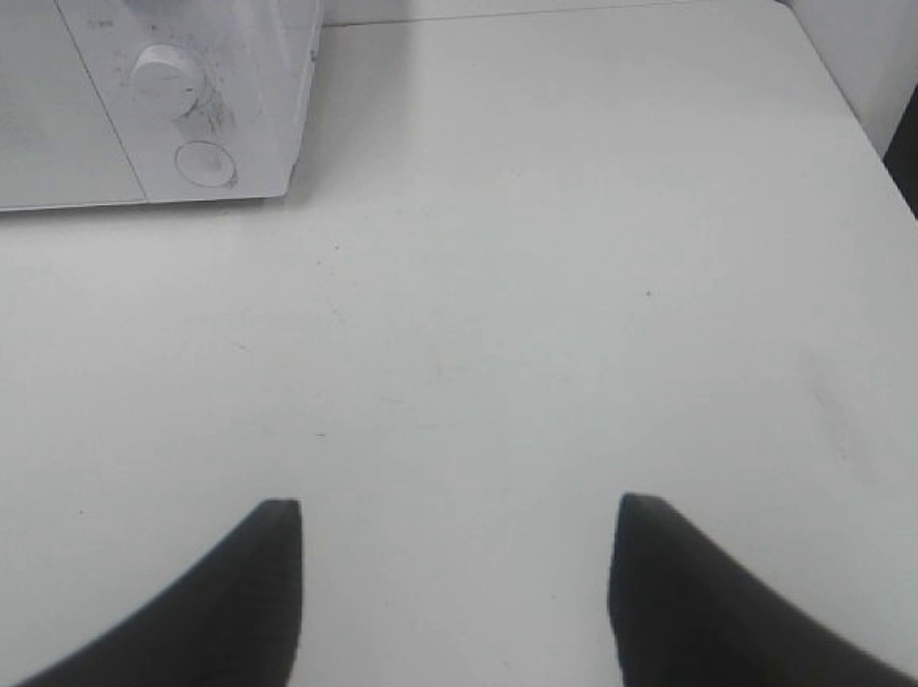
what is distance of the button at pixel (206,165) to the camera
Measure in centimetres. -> 50.0 centimetres or so.
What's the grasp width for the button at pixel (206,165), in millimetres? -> Roughly 36 millimetres.
